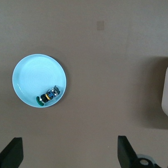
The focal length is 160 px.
With respect to the gripper, is the plate at (x=34, y=75) located on the left or on the right? Answer: left
What's the spacing between the jaw tips and the switch at (x=49, y=96)? Answer: 375 millimetres
So how far away from us is the plate at (x=34, y=75) in this picture? Answer: 556 millimetres
